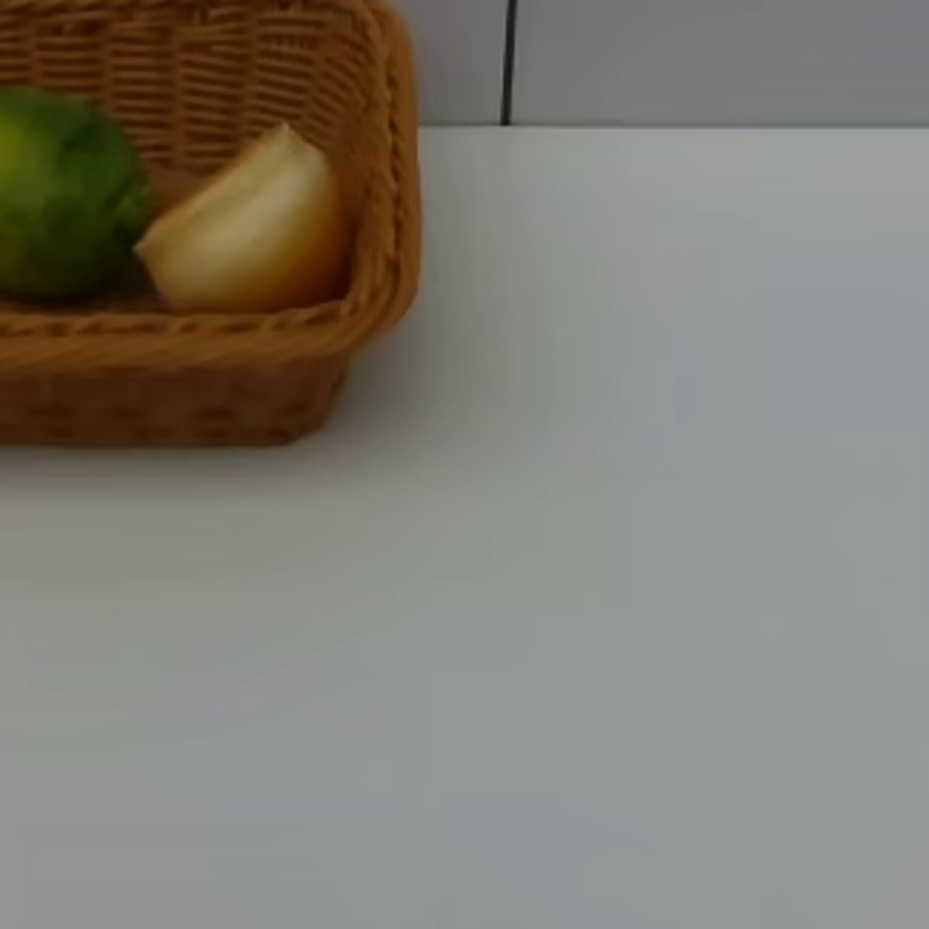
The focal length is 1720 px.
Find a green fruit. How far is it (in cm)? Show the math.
Position in the image: (24, 181)
Edge pixels: (24, 90), (24, 295)
Size in the image = 295 − 90 = 205 px
True size ≈ 6.4 cm
Distance = focal length × true size / size in the image = 1720 × 6.4 / 205 = 53.7 cm
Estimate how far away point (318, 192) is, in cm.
53.6
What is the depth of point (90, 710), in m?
0.47
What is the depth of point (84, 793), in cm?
45.4
